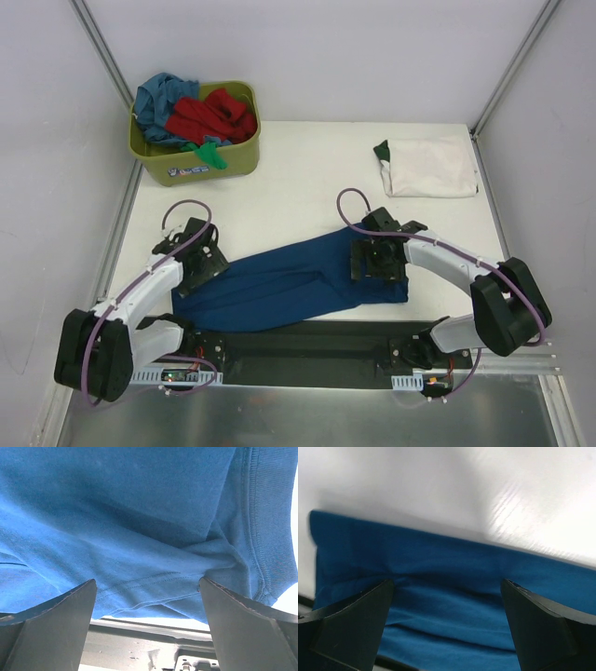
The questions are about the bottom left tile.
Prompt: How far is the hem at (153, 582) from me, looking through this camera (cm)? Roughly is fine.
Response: From the viewpoint of this photo, the hem at (153, 582) is 16 cm away.

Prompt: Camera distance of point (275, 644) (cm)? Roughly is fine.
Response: The range from the camera to point (275, 644) is 6 cm.

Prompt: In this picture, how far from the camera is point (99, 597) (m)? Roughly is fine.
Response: From where the picture was taken, point (99, 597) is about 0.18 m away.

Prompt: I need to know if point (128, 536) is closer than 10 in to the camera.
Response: yes

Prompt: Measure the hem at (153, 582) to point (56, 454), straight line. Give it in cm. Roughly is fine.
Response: The 3D distance between the hem at (153, 582) and point (56, 454) comes to 11 cm.

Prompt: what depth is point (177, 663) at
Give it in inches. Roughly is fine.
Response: Measured from the camera, point (177, 663) is 11 in away.

